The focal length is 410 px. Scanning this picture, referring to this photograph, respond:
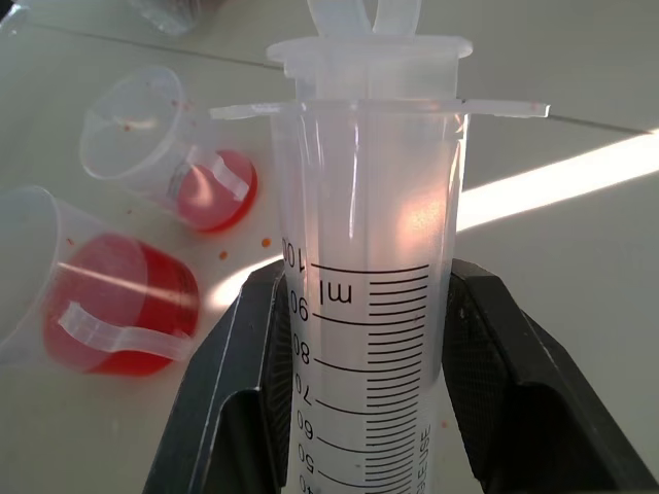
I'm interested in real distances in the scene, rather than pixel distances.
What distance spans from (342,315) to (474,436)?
3.2cm

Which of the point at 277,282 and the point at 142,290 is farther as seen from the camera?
the point at 142,290

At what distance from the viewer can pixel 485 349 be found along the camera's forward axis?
66 millimetres

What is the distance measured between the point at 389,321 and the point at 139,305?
0.19 meters

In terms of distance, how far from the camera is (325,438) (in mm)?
85

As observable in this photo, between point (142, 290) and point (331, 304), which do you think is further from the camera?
point (142, 290)

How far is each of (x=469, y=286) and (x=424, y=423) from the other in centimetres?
3.3

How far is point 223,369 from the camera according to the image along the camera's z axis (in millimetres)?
61

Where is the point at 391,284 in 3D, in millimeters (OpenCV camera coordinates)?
(12, 7, 73)

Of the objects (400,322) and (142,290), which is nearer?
(400,322)

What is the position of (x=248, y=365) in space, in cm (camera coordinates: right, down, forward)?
(-1.1, 1.8, 6.1)

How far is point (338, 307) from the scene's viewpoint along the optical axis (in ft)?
0.25

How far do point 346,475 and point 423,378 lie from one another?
0.03 m

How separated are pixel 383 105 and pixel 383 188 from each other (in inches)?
0.54

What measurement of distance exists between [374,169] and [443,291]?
0.03 m

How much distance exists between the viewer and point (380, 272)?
0.07 m

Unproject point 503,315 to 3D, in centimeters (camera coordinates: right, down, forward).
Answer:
(3.0, 1.2, 6.8)

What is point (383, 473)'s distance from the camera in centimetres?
8.5

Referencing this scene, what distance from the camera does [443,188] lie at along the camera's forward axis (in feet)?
0.24

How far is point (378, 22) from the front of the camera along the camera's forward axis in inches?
3.18

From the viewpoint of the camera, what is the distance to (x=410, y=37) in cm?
7.0
